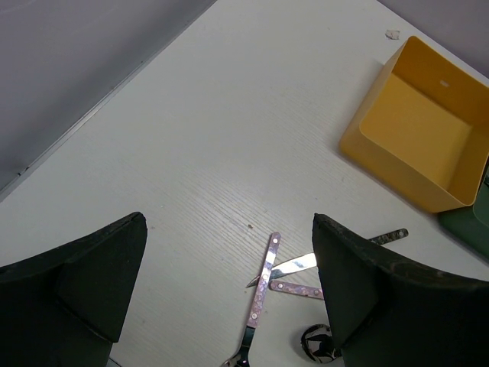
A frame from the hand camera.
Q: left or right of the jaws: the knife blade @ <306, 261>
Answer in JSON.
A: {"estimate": "right"}
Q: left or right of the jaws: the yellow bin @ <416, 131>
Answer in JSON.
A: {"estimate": "right"}
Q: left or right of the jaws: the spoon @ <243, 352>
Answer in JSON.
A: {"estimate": "right"}
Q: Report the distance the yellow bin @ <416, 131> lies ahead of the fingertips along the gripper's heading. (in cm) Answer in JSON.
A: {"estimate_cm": 29.0}
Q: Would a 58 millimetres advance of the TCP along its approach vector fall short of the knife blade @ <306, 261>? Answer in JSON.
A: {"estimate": true}
